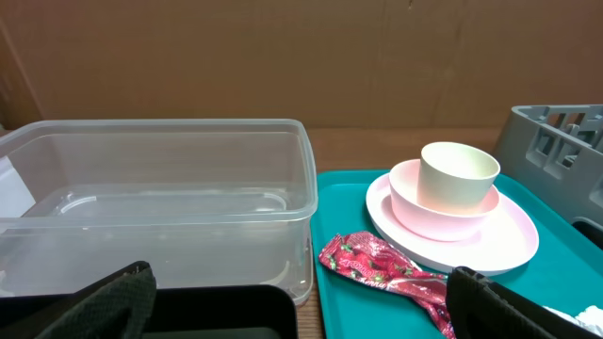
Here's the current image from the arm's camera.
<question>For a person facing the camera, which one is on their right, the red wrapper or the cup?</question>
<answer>the red wrapper</answer>
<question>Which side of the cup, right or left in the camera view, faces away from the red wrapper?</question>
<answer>right</answer>
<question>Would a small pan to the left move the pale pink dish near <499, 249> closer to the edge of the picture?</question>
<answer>yes</answer>
